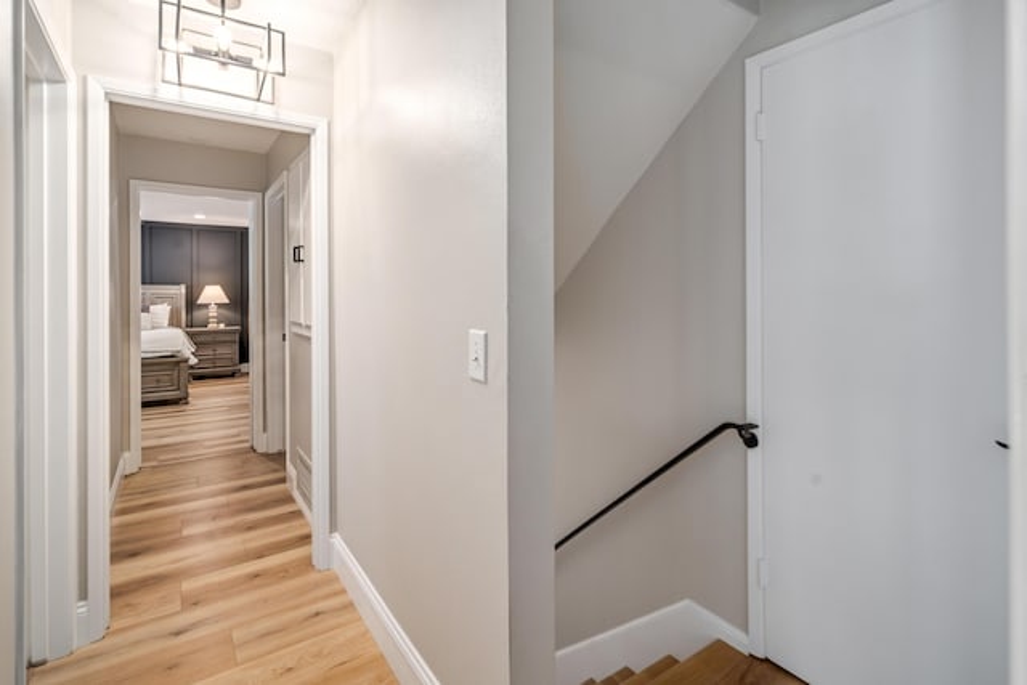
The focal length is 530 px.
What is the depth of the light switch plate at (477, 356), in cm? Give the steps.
Opposite edges: (477, 329), (477, 382)
Physical size ≈ 12.7 cm
Apparent size = 382 − 329 = 53 px
Distance from the camera = focal length × physical size / apparent size = 530 × 12.7 / 53 = 127.0 cm
